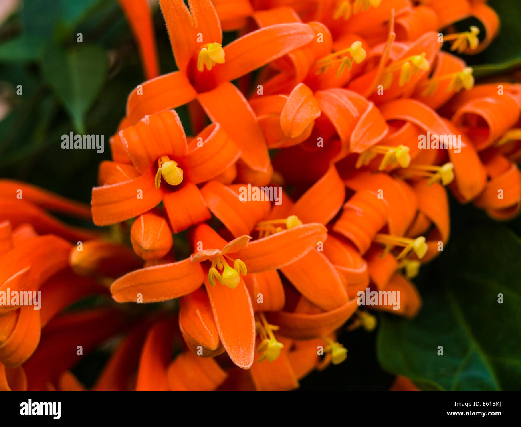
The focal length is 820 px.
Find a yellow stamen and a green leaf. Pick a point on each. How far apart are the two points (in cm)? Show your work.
Yellow stamen: at (342, 59), depth ≈ 17.2 cm
Green leaf: at (76, 78), depth ≈ 23.3 cm
Difference across the image ≈ 7.0 cm
Depth difference = 23.3 − 17.2 = 6.1 cm
Straight-line distance = √(difference across the image² + depth difference²) = √(7.0² + 6.1²) = 9.3 cm
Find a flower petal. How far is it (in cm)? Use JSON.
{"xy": [262, 49], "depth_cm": 17.0}
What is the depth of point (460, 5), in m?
0.196
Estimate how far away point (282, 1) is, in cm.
18.1
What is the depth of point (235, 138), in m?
0.170
